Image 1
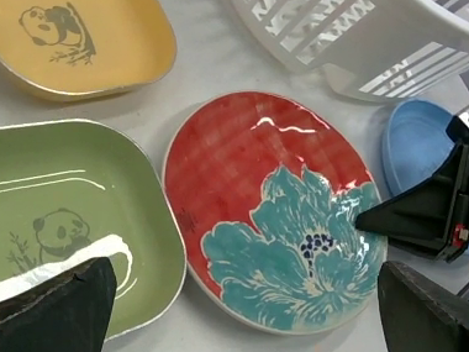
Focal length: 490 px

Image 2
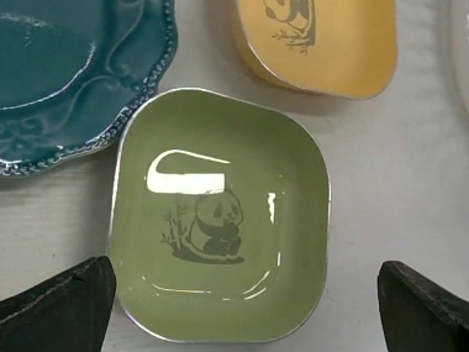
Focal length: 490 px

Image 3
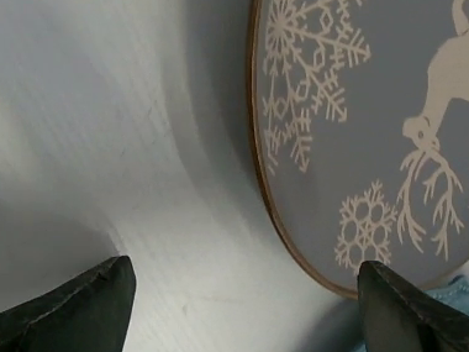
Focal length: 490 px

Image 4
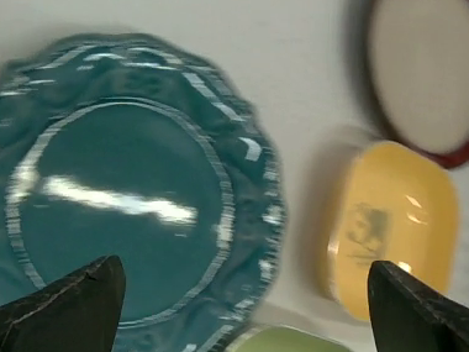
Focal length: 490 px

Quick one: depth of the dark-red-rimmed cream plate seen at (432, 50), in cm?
~46.2 centimeters
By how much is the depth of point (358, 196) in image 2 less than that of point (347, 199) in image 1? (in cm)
7.0 centimeters
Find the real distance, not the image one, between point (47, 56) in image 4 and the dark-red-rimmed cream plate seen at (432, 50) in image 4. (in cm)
~35.4 centimeters
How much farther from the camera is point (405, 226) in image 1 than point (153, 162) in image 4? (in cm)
11.8 centimeters
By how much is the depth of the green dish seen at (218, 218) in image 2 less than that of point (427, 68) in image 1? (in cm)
16.9 centimeters
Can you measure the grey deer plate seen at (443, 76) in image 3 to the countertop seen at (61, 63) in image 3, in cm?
~16.3 centimeters
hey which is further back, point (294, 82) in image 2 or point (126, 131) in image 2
Point (294, 82) in image 2
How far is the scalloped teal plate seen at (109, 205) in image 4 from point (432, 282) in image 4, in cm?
~28.7 centimeters
